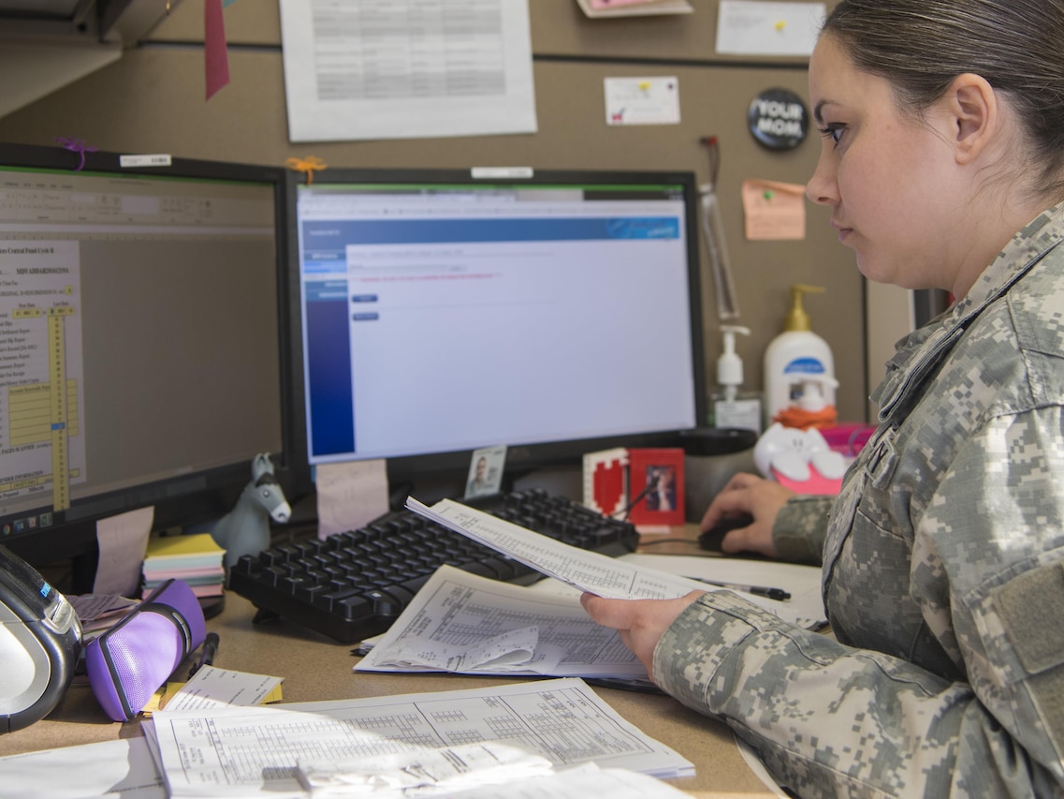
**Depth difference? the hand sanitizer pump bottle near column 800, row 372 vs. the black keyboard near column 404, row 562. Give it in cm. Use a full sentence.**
Along the optical axis, the hand sanitizer pump bottle near column 800, row 372 is offset behind the black keyboard near column 404, row 562 by 41 cm.

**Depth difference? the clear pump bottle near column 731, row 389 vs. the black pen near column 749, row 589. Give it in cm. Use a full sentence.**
Along the optical axis, the clear pump bottle near column 731, row 389 is offset behind the black pen near column 749, row 589 by 38 cm.

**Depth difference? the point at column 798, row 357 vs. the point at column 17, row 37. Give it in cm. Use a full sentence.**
Along the optical axis, the point at column 798, row 357 is offset behind the point at column 17, row 37 by 34 cm.

